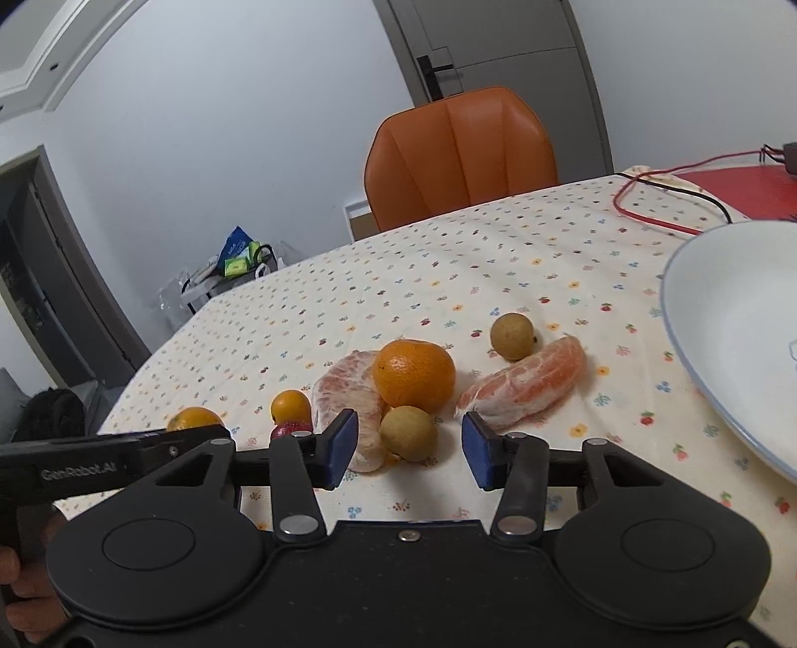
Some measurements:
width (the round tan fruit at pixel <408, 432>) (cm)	2.8
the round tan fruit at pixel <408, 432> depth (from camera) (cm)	16.5
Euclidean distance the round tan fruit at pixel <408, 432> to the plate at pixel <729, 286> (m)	0.202
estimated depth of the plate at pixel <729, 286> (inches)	6.2
